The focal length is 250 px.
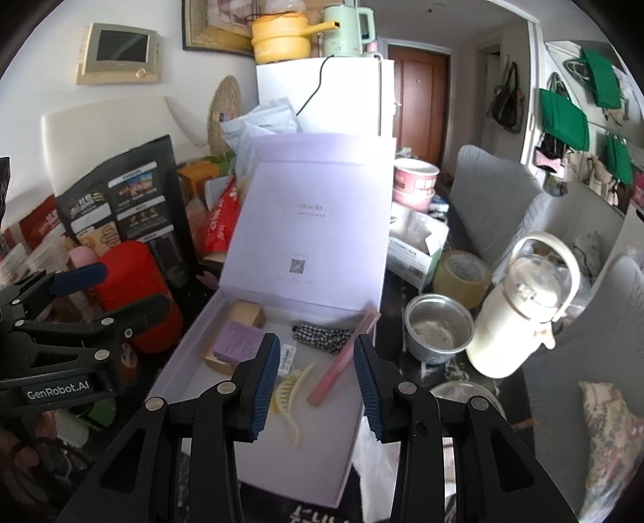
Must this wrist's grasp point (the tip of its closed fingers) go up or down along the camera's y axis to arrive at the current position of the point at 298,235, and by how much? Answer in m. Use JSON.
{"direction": "up", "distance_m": 0.090}

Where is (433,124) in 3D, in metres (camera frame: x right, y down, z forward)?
(1.703, -2.187, 2.849)

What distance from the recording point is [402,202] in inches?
15.60

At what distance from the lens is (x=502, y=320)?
0.704 ft

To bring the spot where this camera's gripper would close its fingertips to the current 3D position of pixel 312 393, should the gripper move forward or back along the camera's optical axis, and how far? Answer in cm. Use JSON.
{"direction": "forward", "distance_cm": 12.6}

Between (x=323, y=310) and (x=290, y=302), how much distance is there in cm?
4.3

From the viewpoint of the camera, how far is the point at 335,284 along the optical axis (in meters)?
0.306

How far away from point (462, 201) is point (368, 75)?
1.766 ft

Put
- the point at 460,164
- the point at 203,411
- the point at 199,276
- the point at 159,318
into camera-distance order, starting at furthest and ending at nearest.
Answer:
the point at 460,164 > the point at 199,276 > the point at 159,318 > the point at 203,411

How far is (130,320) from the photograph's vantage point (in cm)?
9.9

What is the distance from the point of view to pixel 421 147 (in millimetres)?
3142

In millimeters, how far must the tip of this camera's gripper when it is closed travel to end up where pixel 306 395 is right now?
175

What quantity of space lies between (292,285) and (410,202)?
247 millimetres

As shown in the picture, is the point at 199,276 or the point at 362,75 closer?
the point at 199,276

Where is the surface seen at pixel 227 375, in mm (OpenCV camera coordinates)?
(-115, 129, 285)

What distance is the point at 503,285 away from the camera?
0.227m

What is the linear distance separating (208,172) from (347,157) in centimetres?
34.3

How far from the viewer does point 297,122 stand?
1.493 feet

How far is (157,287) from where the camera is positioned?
28.1 cm

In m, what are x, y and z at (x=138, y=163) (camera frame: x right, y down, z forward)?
(-0.259, -0.162, 0.265)

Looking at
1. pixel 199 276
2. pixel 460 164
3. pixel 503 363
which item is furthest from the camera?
pixel 460 164

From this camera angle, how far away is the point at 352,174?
34.5 centimetres

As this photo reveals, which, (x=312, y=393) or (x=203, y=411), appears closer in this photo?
(x=203, y=411)

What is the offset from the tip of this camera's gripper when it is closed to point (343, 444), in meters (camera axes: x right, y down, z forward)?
(0.027, 0.146, 0.090)

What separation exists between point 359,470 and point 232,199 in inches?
16.33

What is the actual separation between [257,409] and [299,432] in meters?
0.202

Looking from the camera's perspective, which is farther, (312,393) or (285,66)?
(285,66)
